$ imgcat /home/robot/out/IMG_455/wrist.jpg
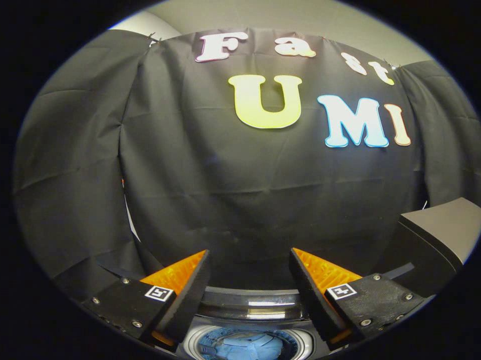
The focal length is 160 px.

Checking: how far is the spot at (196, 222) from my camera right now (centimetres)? 64.1
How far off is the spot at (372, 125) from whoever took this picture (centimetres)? 54.2
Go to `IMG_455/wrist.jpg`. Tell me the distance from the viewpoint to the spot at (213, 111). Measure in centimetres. 59.7
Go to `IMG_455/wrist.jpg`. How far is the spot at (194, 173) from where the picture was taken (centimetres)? 62.0
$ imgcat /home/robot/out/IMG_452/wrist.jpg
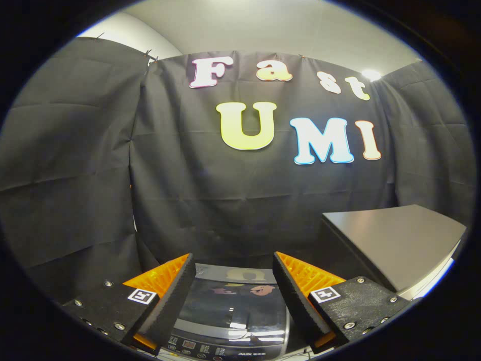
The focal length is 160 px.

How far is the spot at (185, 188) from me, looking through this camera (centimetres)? 79.9
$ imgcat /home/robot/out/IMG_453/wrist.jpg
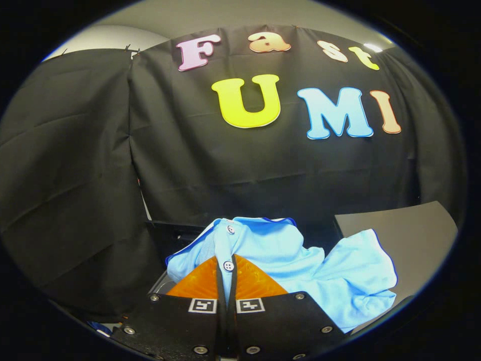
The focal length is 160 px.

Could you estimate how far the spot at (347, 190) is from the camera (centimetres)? 69.5
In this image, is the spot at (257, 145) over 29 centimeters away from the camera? Yes.
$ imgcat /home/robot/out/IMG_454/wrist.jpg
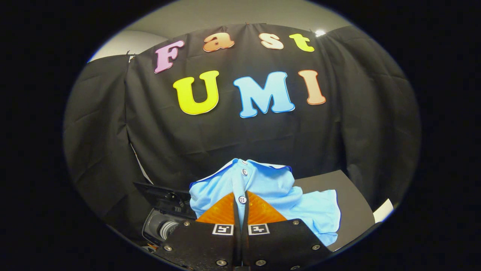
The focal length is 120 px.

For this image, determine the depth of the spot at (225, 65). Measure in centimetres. 66.6
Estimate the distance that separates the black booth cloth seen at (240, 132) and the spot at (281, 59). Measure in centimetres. 65.2
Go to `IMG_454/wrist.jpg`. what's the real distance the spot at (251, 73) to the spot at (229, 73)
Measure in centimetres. 14.4
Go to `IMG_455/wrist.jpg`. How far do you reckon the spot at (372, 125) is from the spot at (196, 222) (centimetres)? 97.5
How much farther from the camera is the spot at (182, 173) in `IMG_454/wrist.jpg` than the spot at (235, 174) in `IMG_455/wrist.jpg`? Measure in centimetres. 17.3
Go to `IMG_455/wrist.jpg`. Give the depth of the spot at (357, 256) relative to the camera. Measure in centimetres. 64.2
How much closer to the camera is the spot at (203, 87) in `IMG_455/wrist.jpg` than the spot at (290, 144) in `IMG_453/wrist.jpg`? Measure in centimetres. 14.3
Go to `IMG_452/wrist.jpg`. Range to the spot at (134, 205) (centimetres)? 71.2
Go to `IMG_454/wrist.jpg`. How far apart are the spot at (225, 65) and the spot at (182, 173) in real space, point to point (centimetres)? 94.6
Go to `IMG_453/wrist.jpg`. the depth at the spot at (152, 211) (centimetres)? 75.8
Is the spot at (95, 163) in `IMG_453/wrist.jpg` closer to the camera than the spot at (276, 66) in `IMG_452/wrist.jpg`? Yes.
